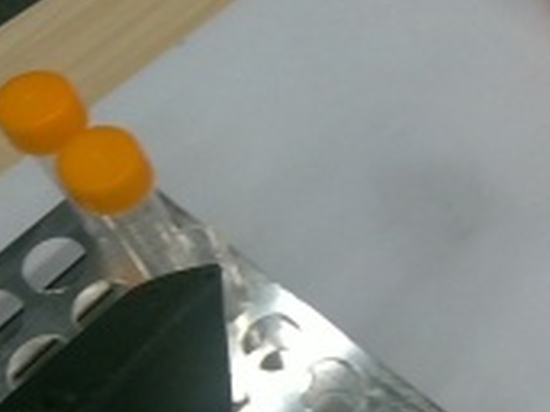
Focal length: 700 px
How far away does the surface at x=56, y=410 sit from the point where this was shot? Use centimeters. 6.8
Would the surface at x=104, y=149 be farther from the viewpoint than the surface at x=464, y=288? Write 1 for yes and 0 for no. 0
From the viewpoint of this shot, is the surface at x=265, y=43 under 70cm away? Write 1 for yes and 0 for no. 1
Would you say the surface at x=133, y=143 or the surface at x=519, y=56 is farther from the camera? surface at x=519, y=56
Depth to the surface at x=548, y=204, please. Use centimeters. 30.9
